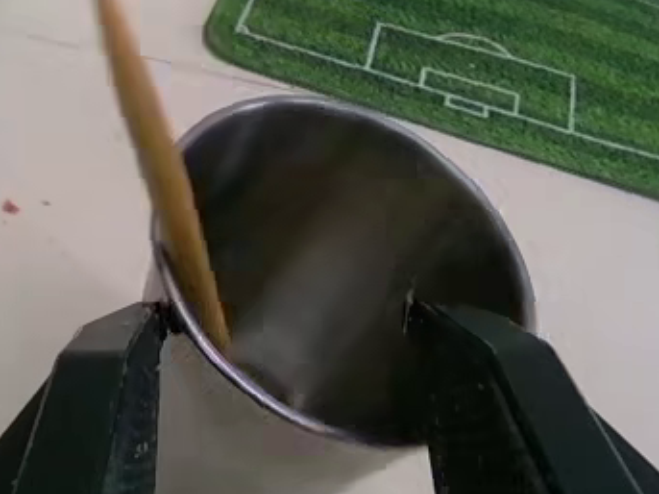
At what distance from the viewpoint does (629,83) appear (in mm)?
321

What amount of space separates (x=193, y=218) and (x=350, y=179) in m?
0.041

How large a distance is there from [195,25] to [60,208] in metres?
0.103

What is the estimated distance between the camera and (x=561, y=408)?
7.1cm

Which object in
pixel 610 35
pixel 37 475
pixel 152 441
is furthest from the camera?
pixel 610 35

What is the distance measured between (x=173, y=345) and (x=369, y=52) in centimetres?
21.4

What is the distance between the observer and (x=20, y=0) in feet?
0.852

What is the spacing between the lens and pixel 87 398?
0.068m

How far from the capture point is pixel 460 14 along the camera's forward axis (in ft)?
1.046

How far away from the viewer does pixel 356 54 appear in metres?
0.288

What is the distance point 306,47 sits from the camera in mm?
283

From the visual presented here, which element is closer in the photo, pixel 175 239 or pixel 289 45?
pixel 175 239

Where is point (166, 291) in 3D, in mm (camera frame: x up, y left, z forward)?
(-6, 21, 97)

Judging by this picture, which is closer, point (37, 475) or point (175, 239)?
point (37, 475)

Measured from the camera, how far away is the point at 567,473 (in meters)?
0.064

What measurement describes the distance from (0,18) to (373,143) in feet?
0.602

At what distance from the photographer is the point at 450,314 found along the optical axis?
0.091 metres

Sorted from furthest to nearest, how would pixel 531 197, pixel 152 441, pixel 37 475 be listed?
1. pixel 531 197
2. pixel 152 441
3. pixel 37 475

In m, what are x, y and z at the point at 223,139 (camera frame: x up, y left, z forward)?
(0.017, 0.017, 0.120)

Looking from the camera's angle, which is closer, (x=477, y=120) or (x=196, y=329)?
(x=196, y=329)

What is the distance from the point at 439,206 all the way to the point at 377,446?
47 millimetres

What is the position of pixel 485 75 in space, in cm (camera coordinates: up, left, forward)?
(6.6, -5.9, 30.0)
